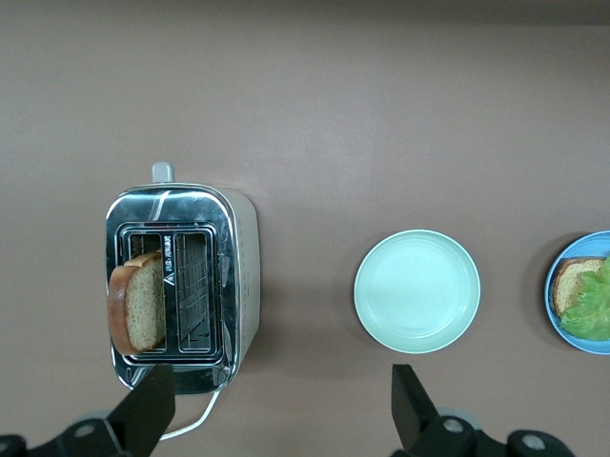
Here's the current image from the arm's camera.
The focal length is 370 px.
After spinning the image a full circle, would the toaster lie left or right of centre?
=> left
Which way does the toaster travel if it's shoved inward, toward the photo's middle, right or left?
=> right
